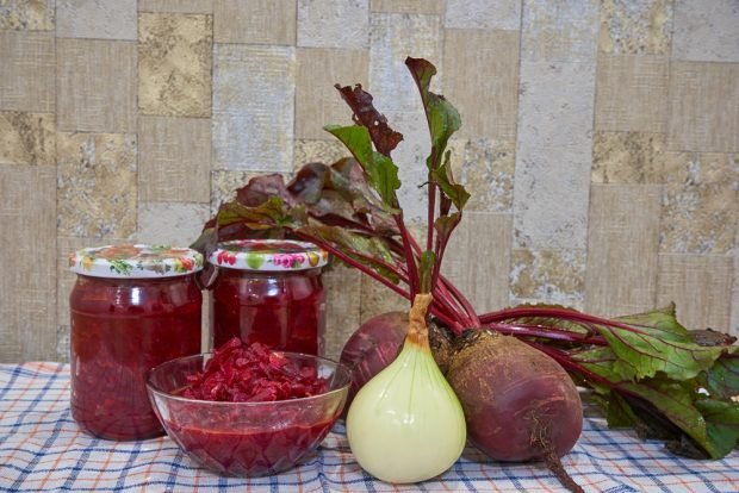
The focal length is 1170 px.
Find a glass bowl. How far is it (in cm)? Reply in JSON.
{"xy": [247, 422], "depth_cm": 68.9}
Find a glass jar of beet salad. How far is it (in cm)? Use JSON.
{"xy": [129, 332], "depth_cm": 74.1}
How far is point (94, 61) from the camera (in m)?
0.882
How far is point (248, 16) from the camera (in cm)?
88.6
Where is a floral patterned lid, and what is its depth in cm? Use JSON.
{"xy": [135, 261], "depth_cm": 73.2}
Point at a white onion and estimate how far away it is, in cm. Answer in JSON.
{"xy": [407, 416], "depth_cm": 69.3}
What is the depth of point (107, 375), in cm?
74.7
